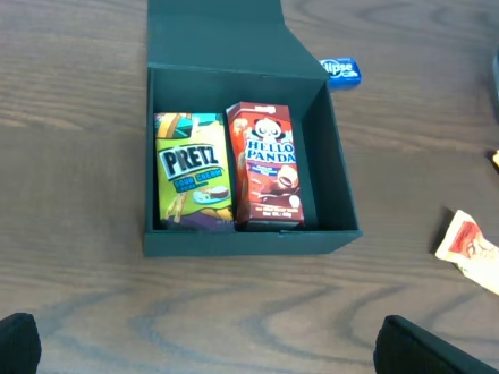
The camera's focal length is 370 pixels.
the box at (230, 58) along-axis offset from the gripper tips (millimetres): 371
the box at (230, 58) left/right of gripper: right
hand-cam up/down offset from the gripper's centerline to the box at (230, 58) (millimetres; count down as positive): -39
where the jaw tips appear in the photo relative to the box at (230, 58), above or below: below
